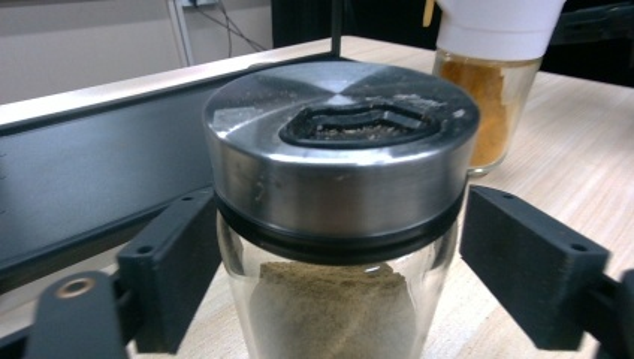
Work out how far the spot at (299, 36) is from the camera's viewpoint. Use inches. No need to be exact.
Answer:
52
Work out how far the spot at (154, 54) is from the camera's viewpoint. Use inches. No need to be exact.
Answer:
52
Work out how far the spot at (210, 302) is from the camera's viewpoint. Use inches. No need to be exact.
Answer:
7
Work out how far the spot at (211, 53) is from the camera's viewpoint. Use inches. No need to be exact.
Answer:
57
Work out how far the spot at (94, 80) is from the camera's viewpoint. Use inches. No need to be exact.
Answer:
48
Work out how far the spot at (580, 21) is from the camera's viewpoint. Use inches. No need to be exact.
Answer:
12
